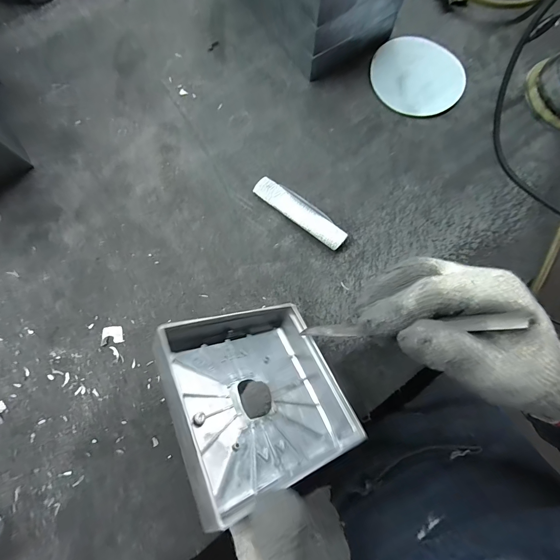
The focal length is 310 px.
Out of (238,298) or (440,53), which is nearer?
(238,298)

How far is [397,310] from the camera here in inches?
8.32

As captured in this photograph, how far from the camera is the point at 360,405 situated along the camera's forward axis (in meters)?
0.310

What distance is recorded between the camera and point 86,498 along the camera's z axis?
0.967 ft

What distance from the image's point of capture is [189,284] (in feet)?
1.110

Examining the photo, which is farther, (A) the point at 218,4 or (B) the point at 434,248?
(A) the point at 218,4

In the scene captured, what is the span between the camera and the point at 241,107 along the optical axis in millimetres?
385

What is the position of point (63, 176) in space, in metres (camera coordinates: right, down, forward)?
(-0.252, -0.120, 0.361)

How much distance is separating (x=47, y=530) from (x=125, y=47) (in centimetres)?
54.4

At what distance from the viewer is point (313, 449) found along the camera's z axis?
0.261 meters

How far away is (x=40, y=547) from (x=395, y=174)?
0.524 meters

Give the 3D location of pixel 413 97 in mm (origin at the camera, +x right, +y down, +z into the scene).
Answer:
(168, -229, 390)

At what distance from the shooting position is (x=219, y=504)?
20.7cm

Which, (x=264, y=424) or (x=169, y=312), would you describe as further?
(x=169, y=312)

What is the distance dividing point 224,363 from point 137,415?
12.2 centimetres

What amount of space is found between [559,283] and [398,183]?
1.262m

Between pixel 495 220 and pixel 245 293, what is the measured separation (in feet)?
0.986

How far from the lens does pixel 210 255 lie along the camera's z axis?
34.4 centimetres

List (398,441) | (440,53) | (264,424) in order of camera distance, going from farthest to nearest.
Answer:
(440,53)
(398,441)
(264,424)

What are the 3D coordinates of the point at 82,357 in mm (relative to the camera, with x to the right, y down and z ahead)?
(-204, 80, 321)

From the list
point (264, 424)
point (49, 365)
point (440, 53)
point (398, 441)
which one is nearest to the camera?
point (264, 424)

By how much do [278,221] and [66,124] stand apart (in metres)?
0.286

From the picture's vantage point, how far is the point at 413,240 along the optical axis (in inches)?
13.83
